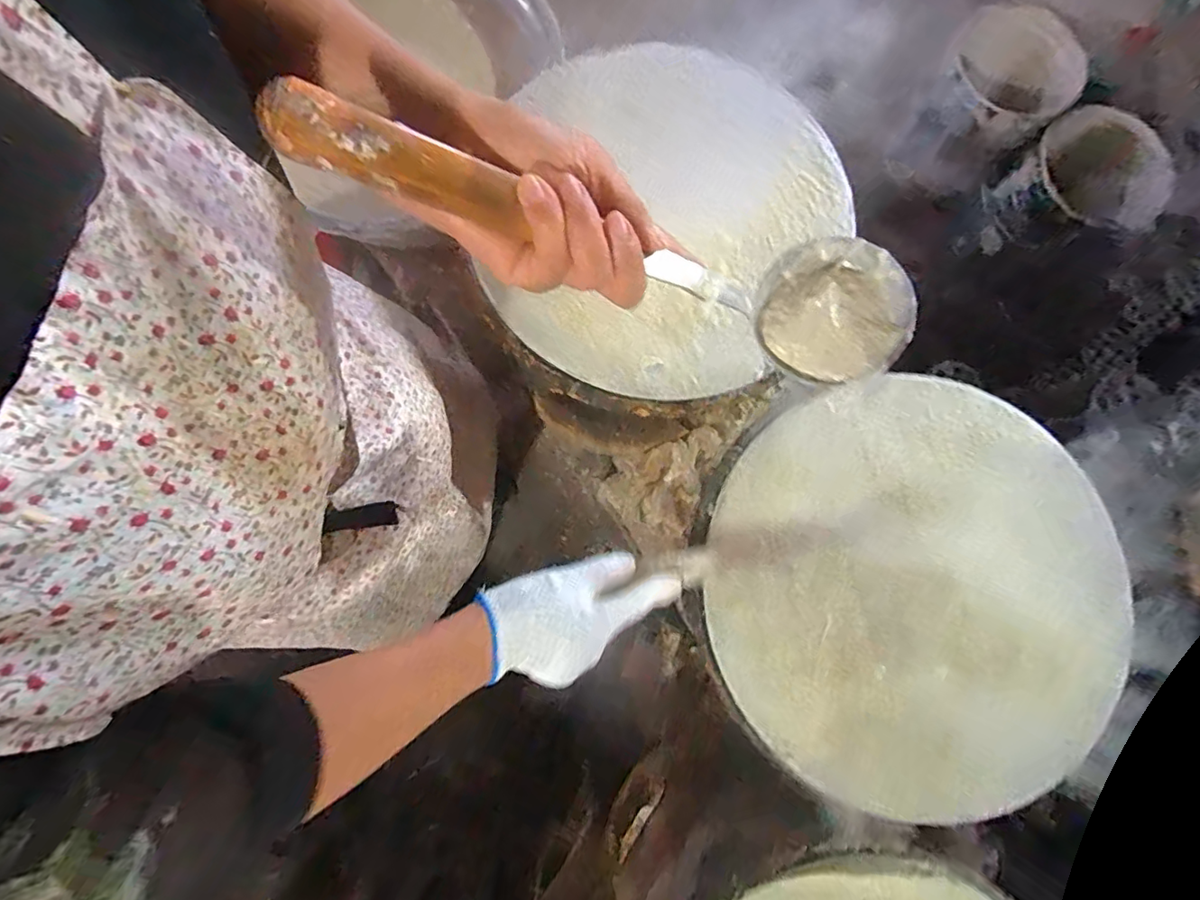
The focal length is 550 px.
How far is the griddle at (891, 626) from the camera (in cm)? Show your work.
Edge pixels: (918, 374), (918, 826)
Physical size ~ 40.6 cm
Size in the image = 826 - 374 = 452 px
Depth = focal length * physical size / size in the image = 550 * 40.6 / 452 = 49.4 cm
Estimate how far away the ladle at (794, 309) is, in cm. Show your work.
Edge pixels: (259, 127), (918, 318)
Physical size ~ 36.0 cm
Size in the image = sqrt((918 - 259)**2 + (318 - 127)**2) = 686 px
Depth = focal length * physical size / size in the image = 550 * 36.0 / 686 = 28.9 cm
